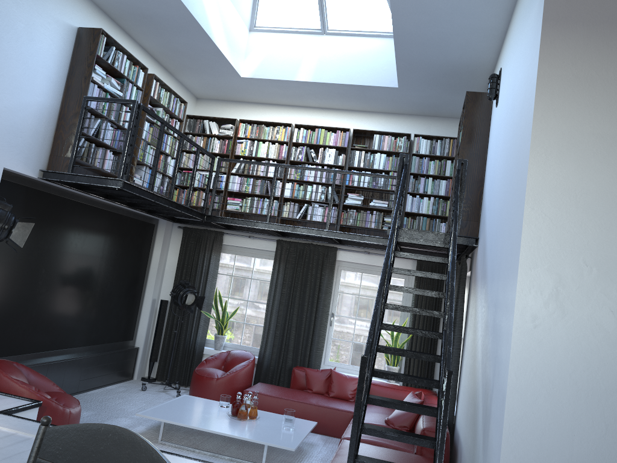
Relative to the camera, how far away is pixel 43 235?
19.2 feet

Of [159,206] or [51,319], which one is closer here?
[51,319]

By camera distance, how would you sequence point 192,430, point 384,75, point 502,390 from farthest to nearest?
1. point 384,75
2. point 192,430
3. point 502,390

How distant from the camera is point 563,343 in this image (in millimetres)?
2960

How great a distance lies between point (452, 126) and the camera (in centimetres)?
793

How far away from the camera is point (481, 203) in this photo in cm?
571

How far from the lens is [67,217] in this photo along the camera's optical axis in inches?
245

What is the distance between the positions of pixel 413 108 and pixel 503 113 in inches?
122

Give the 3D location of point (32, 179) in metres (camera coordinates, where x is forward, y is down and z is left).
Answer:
(5.59, -0.32, 2.89)

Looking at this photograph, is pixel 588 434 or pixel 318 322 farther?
pixel 318 322

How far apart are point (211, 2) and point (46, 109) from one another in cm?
228

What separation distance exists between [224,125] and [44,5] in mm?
3463

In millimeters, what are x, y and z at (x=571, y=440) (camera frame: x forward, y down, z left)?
(2873, 1239, -1415)

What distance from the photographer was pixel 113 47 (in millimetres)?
6096

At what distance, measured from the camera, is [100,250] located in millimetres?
6926

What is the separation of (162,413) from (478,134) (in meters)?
4.48

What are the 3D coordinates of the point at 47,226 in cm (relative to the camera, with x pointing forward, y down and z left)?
(590, 18, 288)

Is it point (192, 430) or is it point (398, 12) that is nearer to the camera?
point (398, 12)

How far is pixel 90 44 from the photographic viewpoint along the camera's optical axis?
18.9 feet

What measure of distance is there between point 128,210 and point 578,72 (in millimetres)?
5978

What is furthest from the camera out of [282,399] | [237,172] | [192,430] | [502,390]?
[237,172]

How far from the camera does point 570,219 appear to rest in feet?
10.0

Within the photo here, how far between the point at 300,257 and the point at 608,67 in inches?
212
